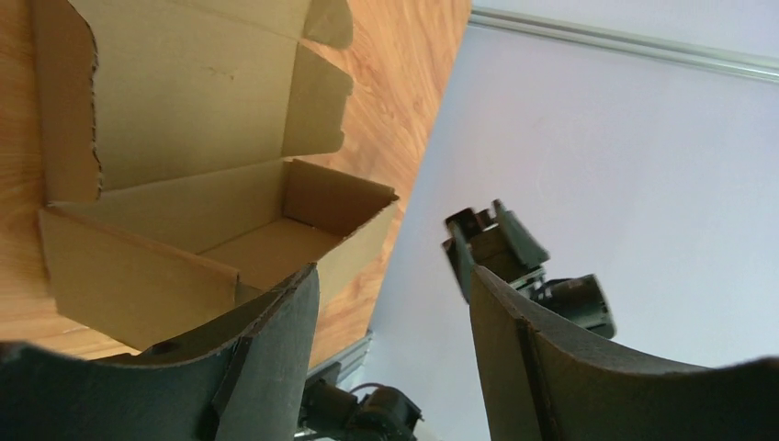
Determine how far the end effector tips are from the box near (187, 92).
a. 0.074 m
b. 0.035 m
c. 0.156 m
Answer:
c
